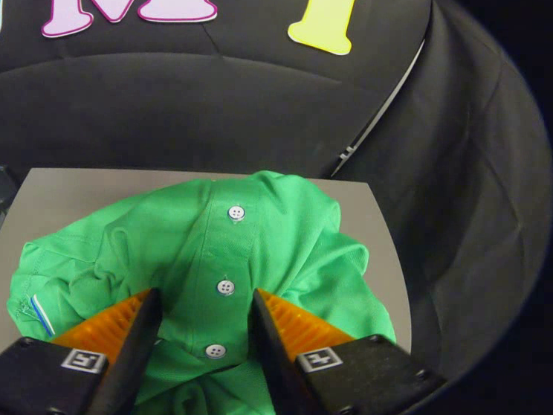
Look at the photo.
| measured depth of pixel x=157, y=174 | 21cm |
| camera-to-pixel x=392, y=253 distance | 24cm |
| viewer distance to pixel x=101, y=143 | 49cm |
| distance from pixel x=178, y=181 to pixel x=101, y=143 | 47cm |
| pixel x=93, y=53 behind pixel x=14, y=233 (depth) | 17cm |
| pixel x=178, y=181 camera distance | 21cm |
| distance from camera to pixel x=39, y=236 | 13cm |
